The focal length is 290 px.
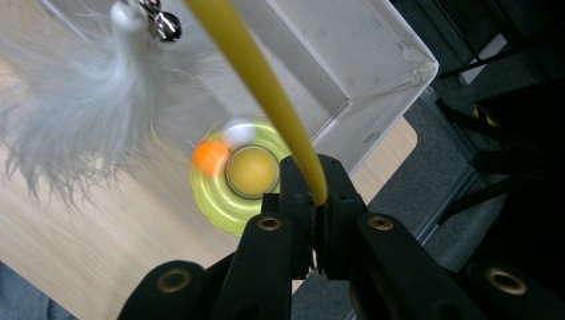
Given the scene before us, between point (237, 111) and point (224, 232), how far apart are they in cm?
19.5

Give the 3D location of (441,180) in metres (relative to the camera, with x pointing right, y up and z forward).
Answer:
(0.760, -0.094, 1.362)

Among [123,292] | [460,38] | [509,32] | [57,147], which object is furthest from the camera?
[460,38]

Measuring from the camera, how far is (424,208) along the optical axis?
52.41 inches

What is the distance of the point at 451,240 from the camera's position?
1356 millimetres

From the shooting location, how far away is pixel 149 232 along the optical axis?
0.43m

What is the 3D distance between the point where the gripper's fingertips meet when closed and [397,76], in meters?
0.34

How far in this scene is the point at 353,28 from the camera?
406 mm

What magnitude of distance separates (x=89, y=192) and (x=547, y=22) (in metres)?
1.55

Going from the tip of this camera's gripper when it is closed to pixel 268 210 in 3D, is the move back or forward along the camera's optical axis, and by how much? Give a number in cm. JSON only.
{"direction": "back", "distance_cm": 2.3}

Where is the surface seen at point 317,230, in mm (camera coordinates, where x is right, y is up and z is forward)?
(11, -21, 89)

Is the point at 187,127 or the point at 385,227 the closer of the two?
the point at 385,227

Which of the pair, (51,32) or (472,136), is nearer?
(51,32)

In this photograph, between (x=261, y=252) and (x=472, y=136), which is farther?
(x=472, y=136)

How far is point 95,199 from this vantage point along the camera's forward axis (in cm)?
41.2

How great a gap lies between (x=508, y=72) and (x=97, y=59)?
1859 millimetres

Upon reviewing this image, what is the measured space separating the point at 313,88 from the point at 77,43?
36.0 centimetres

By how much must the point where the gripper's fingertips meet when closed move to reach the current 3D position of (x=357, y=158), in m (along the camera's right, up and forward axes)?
(0.075, 0.011, 0.204)

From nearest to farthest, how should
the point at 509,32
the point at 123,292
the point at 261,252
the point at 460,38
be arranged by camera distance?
1. the point at 261,252
2. the point at 123,292
3. the point at 509,32
4. the point at 460,38

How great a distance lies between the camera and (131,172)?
42.5cm

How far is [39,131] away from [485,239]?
159.3 centimetres

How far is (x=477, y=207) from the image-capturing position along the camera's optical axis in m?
1.41

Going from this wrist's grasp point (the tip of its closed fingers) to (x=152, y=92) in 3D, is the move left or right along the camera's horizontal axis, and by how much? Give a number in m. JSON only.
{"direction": "left", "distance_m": 0.194}

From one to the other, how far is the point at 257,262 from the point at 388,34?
1.260 ft

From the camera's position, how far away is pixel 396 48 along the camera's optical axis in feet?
1.22

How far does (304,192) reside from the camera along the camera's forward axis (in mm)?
87

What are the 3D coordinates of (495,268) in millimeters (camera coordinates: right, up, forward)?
(44, -22, 59)
